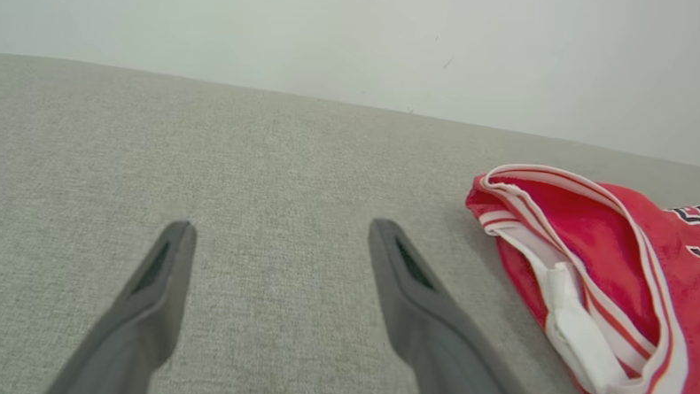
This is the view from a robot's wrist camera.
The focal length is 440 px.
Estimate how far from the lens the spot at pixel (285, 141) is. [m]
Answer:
The spot at pixel (285, 141) sits about 0.324 m away.
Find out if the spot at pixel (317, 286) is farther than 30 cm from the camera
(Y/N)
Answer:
N
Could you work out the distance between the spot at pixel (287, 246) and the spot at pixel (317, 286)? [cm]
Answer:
Somewhere around 2.9 cm.
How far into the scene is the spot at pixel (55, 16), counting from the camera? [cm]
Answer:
It's 56.4 cm away.
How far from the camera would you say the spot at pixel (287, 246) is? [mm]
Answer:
I'd estimate 234 mm.
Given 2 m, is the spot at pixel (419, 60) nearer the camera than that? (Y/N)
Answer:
Y
